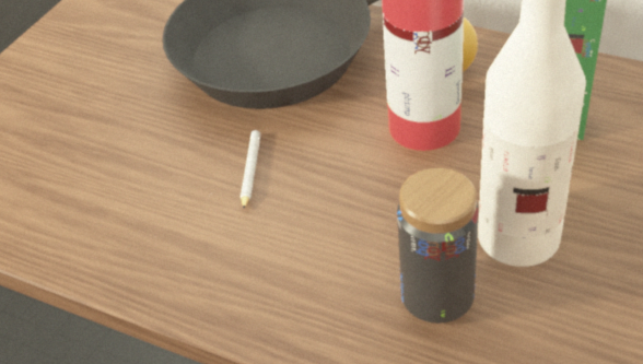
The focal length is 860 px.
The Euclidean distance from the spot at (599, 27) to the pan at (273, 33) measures 41.6 cm.
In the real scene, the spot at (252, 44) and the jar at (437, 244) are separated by 47.0 cm, point to point.
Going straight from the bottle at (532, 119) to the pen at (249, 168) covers 33.2 cm.
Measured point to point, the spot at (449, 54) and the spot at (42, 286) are 44.0 cm apart.
